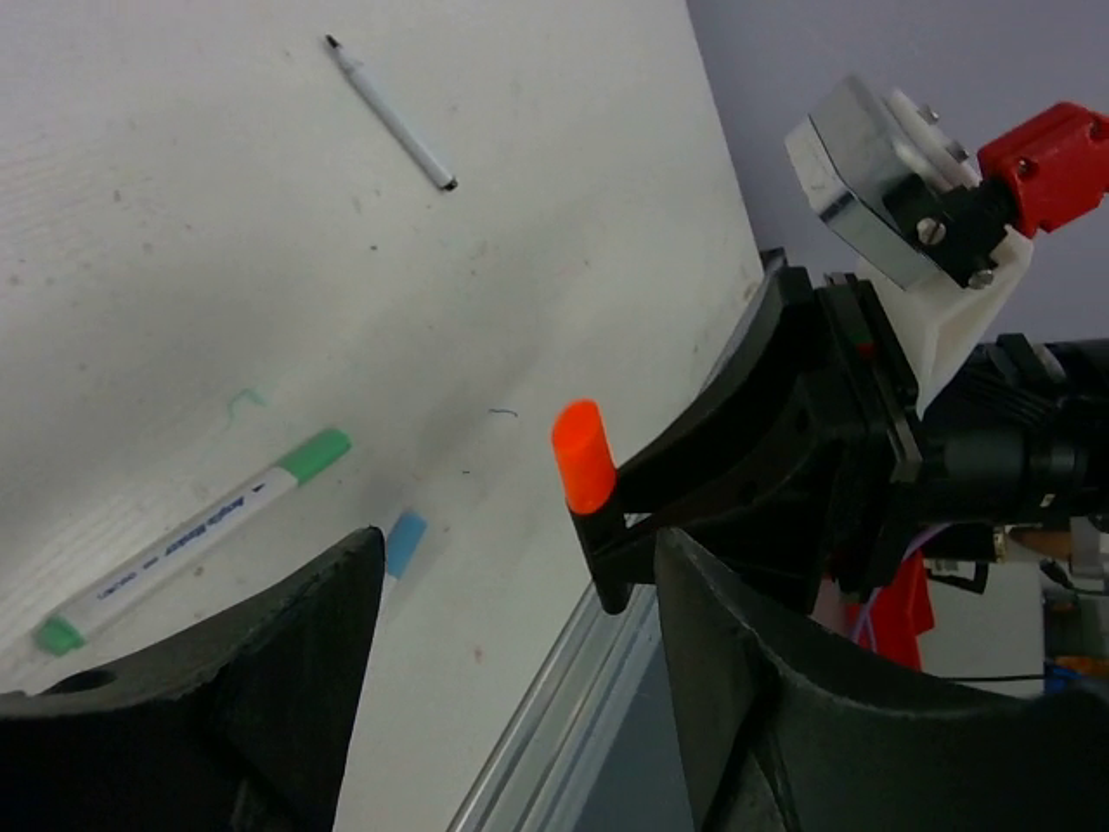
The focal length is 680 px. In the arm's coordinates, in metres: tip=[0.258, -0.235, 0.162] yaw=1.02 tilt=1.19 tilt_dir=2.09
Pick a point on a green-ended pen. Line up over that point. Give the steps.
Green-ended pen: at (94, 607)
Spot straight below the gripper: (215, 515)
Error right in the picture ≈ -0.036 m
Error up in the picture ≈ -0.028 m
Picture right, in the arm's axes = (cos(yaw), sin(yaw)) = (cos(1.02), sin(1.02)) = (0.523, 0.852)
Picture up, in the arm's axes = (-sin(yaw), cos(yaw)) = (-0.852, 0.523)
Move = error right · picture right + error up · picture up = -0.036 · (0.523, 0.852) + (-0.028) · (-0.852, 0.523) = (0.005, -0.045) m
Goal = tip + move = (0.258, -0.235) + (0.005, -0.045) = (0.263, -0.280) m
Distance to move = √(0.005² + (-0.045)²) = 0.045 m
Already lined up (within 0.02 m)? 0.045 ≥ 0.02, so no
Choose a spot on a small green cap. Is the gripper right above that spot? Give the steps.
Small green cap: at (324, 446)
Spot straight below the gripper: (215, 515)
Error right in the picture ≈ 0.045 m
Error up in the picture ≈ 0.029 m
Picture right, in the arm's axes = (cos(yaw), sin(yaw)) = (cos(1.02), sin(1.02)) = (0.523, 0.852)
Picture up, in the arm's axes = (-sin(yaw), cos(yaw)) = (-0.852, 0.523)
Move = error right · picture right + error up · picture up = 0.045 · (0.523, 0.852) + 0.029 · (-0.852, 0.523) = (-0.001, 0.054) m
Goal = tip + move = (0.258, -0.235) + (-0.001, 0.054) = (0.257, -0.181) m
Distance to move = √((-0.001)² + 0.054²) = 0.054 m
Lined up (within 0.02 m)? 0.054 ≥ 0.02, so no
